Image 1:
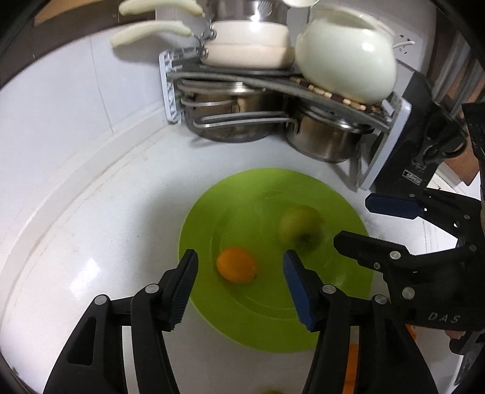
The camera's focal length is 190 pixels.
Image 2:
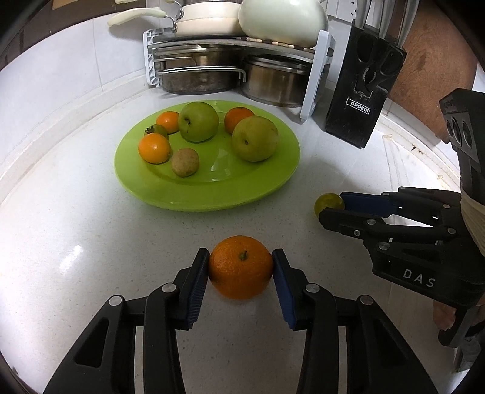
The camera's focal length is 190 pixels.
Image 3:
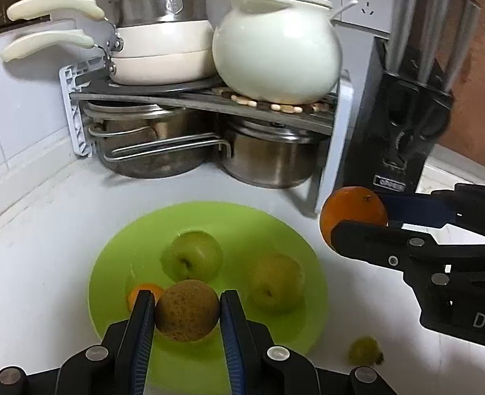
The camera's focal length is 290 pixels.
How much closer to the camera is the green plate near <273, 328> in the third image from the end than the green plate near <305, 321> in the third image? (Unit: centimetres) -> 9.4 cm
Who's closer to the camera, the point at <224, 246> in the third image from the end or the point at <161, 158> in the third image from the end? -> the point at <224, 246> in the third image from the end
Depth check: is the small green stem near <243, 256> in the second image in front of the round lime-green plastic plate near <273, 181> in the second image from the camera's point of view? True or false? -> true
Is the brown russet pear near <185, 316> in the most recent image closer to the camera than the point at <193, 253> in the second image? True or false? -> true
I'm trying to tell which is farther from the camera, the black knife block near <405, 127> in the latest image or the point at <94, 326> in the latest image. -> the black knife block near <405, 127> in the latest image
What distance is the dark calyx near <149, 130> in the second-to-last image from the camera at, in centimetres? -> 18.9 cm
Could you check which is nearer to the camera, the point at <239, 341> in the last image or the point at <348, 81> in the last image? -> the point at <239, 341> in the last image
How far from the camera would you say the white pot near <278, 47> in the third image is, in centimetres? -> 27.3 cm
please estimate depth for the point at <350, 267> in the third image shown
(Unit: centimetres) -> 31.1 cm
